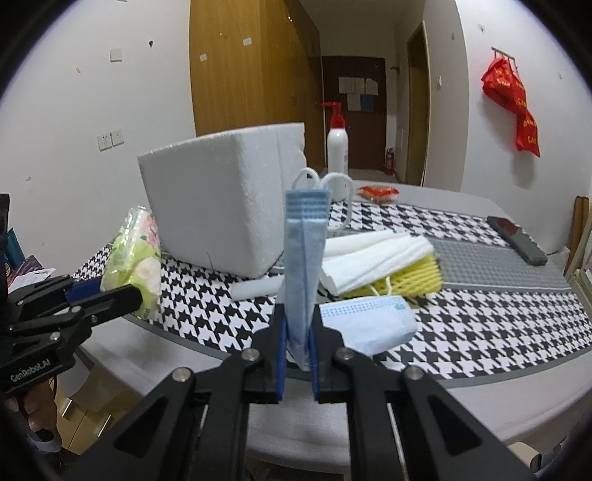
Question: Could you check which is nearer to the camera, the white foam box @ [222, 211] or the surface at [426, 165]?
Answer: The white foam box @ [222, 211], it seems.

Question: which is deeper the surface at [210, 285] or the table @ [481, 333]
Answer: The surface at [210, 285] is further.

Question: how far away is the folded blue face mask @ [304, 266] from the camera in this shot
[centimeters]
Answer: Estimated at 8.8 centimeters.

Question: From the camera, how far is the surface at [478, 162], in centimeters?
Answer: About 90.5 centimeters.

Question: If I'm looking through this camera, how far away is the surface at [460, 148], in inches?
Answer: It's about 38.5 inches away.

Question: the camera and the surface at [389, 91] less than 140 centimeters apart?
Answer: No

